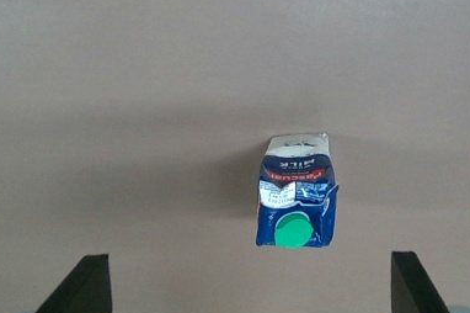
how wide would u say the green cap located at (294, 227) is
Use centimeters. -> I'd put it at 3.3 centimeters.
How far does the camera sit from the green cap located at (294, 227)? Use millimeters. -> Estimated at 417 millimeters.
